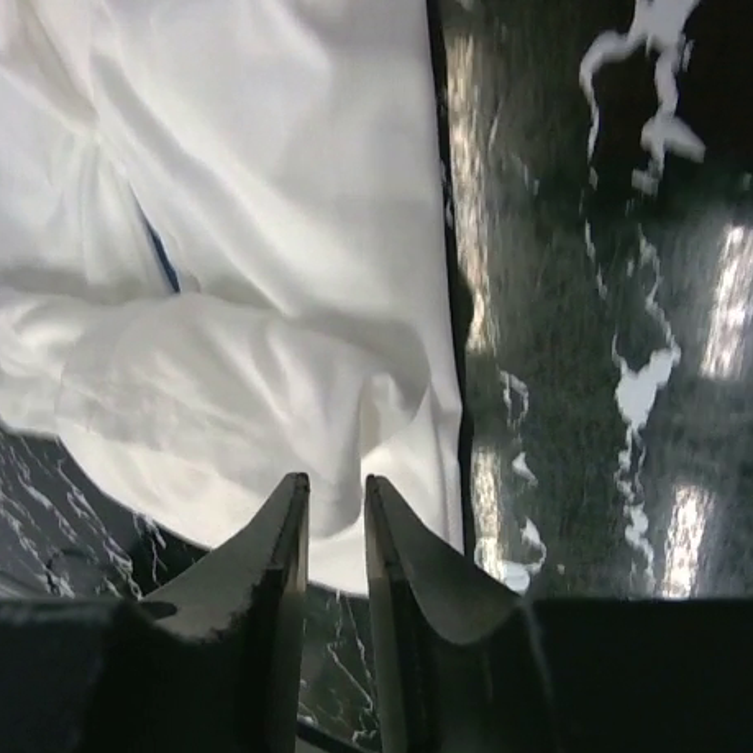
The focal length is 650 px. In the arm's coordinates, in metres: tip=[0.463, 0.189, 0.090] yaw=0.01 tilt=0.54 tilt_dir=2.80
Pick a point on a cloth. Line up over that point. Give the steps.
Cloth: pixel (264, 127)
Going straight down, the gripper lands at: (446, 340)
Gap right in the picture ≈ -0.047 m
Gap up in the picture ≈ 0.060 m
Picture right, in the arm's axes = (cos(yaw), sin(yaw)) = (cos(0.01), sin(0.01)) = (1.000, 0.010)
Picture up, in the arm's axes = (-sin(yaw), cos(yaw)) = (-0.010, 1.000)
Move = gap right · picture right + gap up · picture up = -0.047 · (1.000, 0.010) + 0.060 · (-0.010, 1.000) = (-0.048, 0.060) m
New position = tip + move = (0.463, 0.189) + (-0.048, 0.060) = (0.415, 0.249) m
Distance to move = √((-0.048)² + 0.060²) = 0.077 m
Already lined up (within 0.02 m)? 0.077 ≥ 0.02, so no
